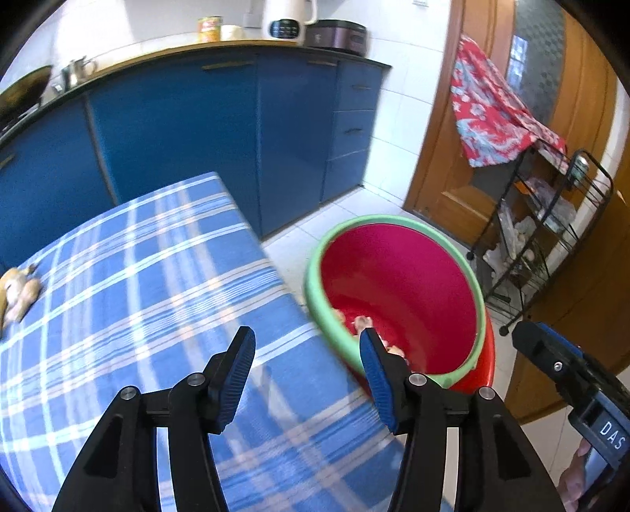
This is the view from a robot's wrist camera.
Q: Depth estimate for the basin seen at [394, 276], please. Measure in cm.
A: about 39.8 centimeters
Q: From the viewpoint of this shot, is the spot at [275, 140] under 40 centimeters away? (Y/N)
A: N
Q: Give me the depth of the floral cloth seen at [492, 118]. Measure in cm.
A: about 63.8 centimeters
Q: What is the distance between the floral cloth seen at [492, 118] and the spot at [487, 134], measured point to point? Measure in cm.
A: about 8.8 centimeters
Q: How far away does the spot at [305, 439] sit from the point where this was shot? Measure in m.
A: about 0.137 meters
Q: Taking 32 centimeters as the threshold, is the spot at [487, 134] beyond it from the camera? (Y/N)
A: Y
